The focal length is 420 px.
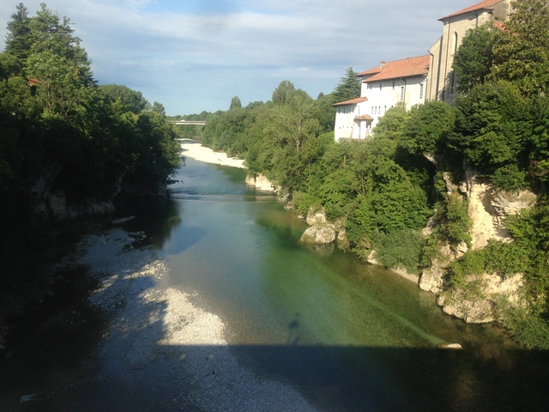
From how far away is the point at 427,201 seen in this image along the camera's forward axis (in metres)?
26.4

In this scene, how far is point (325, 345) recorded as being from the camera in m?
17.3

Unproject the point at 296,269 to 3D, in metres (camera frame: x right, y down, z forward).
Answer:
(1.39, 4.02, 26.55)

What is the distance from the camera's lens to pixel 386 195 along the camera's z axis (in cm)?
2786

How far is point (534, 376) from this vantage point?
48.7ft

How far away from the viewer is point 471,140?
746 inches

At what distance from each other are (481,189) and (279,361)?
12.4m

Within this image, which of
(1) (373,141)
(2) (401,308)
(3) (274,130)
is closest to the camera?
(2) (401,308)

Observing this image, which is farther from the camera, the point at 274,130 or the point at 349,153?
the point at 274,130

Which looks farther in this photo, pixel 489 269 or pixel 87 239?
pixel 87 239

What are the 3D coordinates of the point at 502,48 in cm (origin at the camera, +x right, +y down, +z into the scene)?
(1190, -822, 2177)

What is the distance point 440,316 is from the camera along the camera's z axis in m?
19.9

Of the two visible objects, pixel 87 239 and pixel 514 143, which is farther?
pixel 87 239

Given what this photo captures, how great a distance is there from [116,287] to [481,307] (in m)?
18.4

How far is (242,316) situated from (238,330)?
57.5 inches

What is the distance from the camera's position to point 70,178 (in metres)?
32.0

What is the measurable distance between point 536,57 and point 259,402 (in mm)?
20684

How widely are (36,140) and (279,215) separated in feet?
79.0

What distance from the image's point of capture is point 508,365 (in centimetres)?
1563

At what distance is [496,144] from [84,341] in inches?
752

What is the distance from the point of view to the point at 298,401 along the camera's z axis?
13.7 meters

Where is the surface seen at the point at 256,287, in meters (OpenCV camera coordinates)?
(-0.98, 4.53, 23.28)

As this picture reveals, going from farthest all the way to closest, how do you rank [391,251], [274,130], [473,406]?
1. [274,130]
2. [391,251]
3. [473,406]
